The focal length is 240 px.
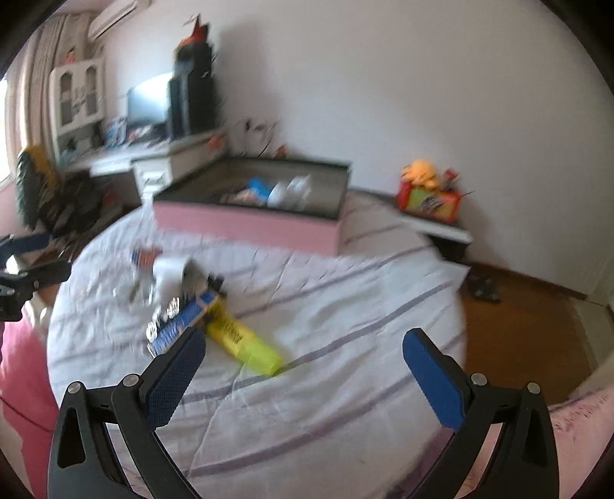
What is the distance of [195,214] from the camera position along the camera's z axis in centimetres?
28.3

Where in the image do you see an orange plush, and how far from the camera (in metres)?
(422, 173), 0.985 metres

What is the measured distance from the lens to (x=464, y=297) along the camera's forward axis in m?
1.183

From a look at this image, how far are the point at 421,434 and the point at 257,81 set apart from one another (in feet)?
4.958

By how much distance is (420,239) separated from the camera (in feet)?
1.039

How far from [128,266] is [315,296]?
0.238 meters

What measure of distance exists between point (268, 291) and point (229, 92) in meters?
1.421

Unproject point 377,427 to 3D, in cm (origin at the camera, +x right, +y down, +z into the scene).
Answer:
(5.1, 11.1, 12.6)

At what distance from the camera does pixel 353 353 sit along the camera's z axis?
175mm

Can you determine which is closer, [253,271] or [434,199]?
[253,271]

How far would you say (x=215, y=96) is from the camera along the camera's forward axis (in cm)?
107.9

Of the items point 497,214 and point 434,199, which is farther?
point 497,214

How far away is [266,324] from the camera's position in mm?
197

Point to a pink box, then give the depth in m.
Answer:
[246, 225], 0.275 m

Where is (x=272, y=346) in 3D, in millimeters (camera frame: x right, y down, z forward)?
(-24, 66, 179)

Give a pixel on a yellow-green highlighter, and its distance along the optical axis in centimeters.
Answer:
[244, 340], 16.9 centimeters

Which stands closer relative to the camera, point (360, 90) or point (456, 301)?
point (456, 301)

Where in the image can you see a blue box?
(180, 323)

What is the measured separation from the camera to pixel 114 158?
3.045ft

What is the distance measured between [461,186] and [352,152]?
0.687 meters

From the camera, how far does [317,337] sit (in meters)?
0.187
